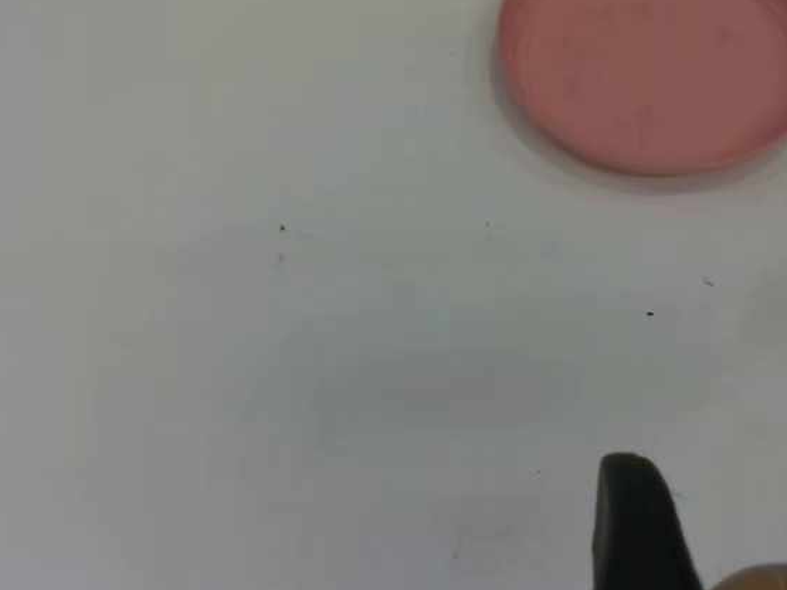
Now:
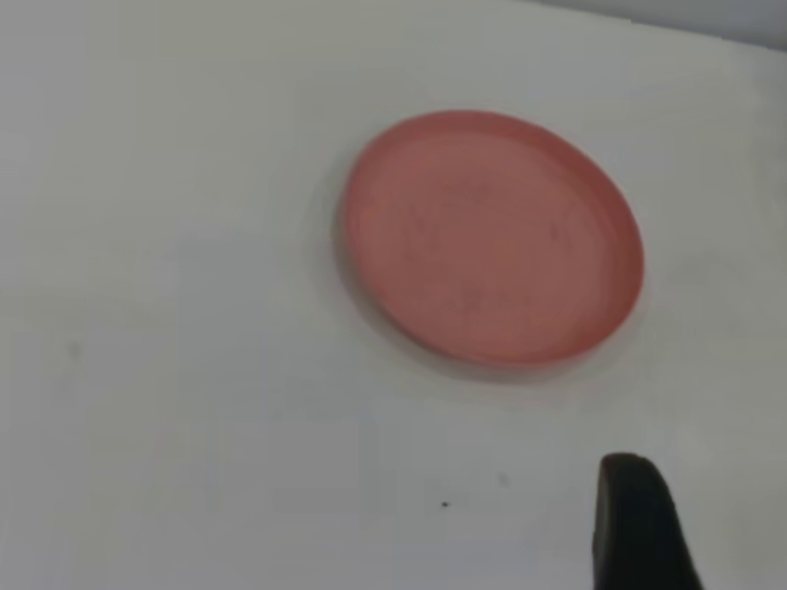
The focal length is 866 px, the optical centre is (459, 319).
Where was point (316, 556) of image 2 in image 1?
[530, 374]
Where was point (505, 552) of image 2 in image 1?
[719, 351]
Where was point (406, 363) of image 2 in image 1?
[586, 188]
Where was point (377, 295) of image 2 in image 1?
[547, 126]
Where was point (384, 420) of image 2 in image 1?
[574, 244]
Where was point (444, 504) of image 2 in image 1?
[648, 313]
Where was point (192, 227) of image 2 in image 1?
[360, 96]
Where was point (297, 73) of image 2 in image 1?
out of view
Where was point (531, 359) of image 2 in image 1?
[717, 162]
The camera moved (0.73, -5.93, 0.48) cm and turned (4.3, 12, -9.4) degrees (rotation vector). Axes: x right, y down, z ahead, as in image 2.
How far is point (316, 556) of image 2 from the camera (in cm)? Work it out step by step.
Match in image 1: (530, 374)
Lens distortion: small
With the camera's turn undone = (530, 374) rotated by (-4.3, -12, 9.4) degrees = (333, 436)
Parallax in y = 436 − 556 = -120 px
Pixels from centre = 436 − 319 = 117 px
Depth = (focal length × move down − pixels from centre × move ahead) / parallax = (866 × (-5.93) − 117 × 0.48) / (-120) = (-5135.38 − 56.16) / (-120) = -5191.54 / (-120) = 43.3 cm
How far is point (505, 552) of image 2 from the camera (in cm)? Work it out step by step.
Match in image 1: (719, 351)
Lens distortion: small
With the camera's turn undone = (719, 351) rotated by (-4.3, -12, 9.4) degrees = (519, 440)
Parallax in y = 440 − 552 = -112 px
Pixels from centre = 440 − 319 = 121 px
Depth = (focal length × move down − pixels from centre × move ahead) / parallax = (866 × (-5.93) − 121 × 0.48) / (-112) = (-5135.38 − 58.08) / (-112) = -5193.46 / (-112) = 46.4 cm
